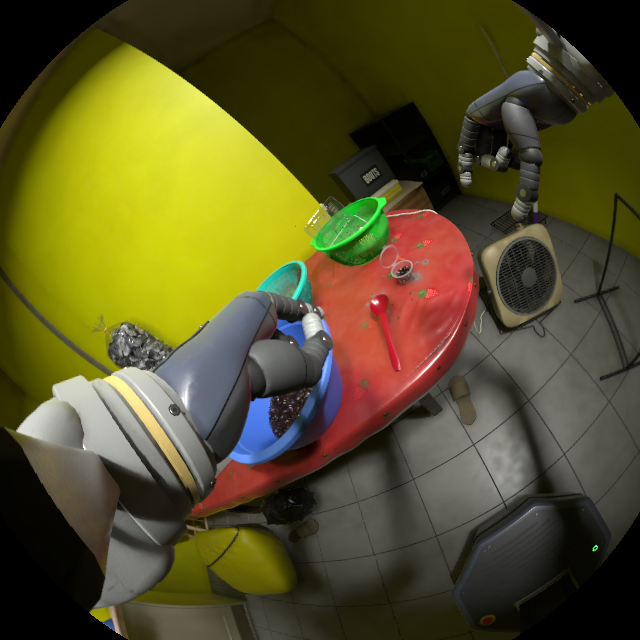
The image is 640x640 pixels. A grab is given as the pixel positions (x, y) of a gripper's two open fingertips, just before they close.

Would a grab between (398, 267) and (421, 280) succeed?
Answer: Yes

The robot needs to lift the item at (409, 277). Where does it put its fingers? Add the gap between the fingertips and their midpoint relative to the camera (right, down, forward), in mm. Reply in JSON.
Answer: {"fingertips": [[395, 283], [417, 269]], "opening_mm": 58, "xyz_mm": [186, -94, 455]}

